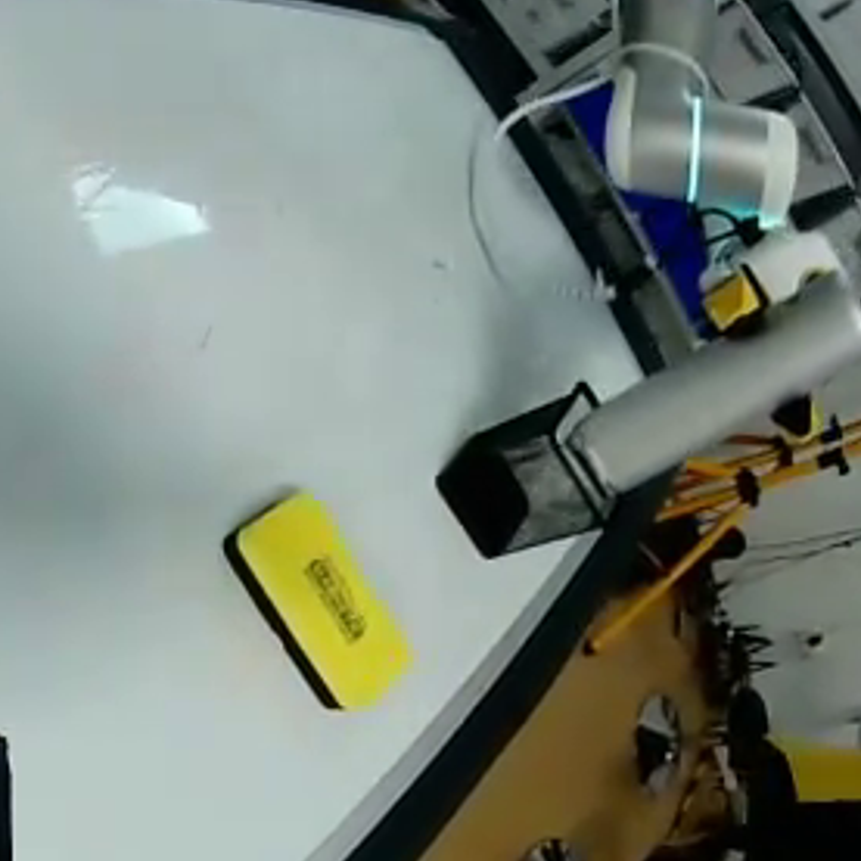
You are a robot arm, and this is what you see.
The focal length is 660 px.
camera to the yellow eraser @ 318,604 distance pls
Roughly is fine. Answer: 31 centimetres
